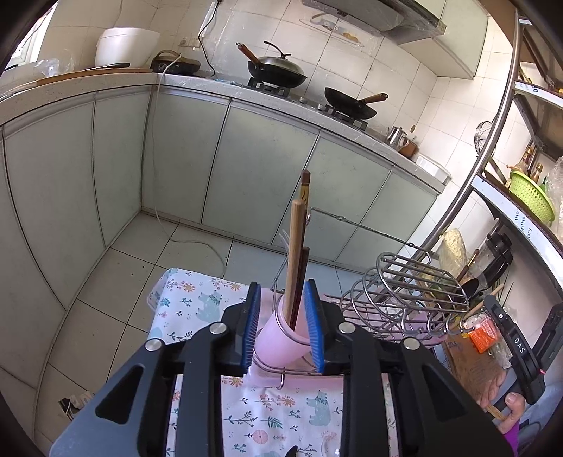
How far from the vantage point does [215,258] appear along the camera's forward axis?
1.050m

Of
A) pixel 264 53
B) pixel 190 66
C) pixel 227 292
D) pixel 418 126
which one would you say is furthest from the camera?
pixel 418 126

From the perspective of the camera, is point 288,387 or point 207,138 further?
point 207,138

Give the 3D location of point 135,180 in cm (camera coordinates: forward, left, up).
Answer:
(87.1, 72.1, 25.4)

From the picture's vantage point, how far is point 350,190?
98.4cm

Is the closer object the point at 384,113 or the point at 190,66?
the point at 190,66

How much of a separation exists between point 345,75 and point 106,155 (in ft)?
4.543

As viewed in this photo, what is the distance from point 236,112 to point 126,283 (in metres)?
0.849

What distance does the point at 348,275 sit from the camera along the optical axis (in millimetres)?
1320

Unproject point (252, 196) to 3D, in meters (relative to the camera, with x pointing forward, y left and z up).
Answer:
(1.007, 0.140, 0.168)

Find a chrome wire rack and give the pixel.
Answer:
(404,291)

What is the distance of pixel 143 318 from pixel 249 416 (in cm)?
66.4

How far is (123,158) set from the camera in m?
0.689

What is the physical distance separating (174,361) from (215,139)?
3.036 feet

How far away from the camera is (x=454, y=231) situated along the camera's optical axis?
51.8 cm

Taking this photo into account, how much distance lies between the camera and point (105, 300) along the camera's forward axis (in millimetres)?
618

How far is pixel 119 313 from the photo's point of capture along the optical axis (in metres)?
0.618

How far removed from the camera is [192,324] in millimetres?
287

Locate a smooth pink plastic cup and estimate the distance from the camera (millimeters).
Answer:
(278, 339), 189 millimeters
